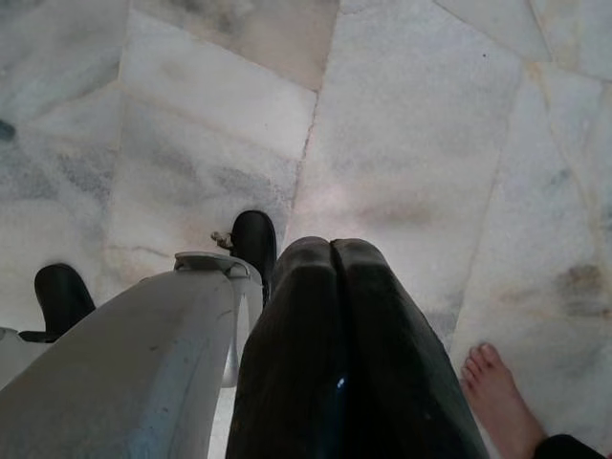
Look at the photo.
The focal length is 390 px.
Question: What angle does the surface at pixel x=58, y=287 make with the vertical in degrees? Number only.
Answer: 75

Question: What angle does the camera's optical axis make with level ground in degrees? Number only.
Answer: 83

